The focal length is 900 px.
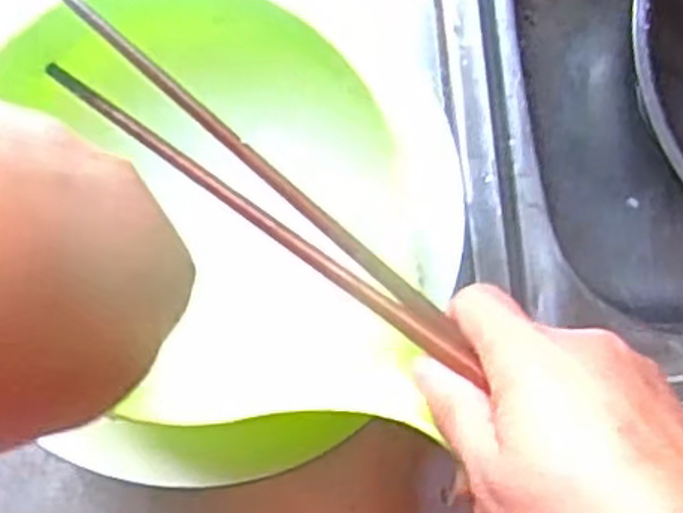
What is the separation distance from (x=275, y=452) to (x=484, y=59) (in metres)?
0.20

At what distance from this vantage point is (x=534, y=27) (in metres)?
0.61

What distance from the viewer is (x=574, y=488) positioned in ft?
0.74

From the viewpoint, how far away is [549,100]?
24.26 inches

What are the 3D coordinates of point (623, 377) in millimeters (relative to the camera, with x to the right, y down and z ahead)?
(81, 35, 249)

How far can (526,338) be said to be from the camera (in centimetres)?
26.0

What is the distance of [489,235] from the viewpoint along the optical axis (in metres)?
0.41

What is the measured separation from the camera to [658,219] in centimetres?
59.3

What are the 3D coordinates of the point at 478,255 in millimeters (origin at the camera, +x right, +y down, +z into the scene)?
(64, -1, 409)

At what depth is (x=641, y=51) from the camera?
52.2cm

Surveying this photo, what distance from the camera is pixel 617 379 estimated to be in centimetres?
24.8

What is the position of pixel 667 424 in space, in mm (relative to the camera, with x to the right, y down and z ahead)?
(91, 46, 238)

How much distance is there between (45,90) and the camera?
1.153ft

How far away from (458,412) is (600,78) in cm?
40.8
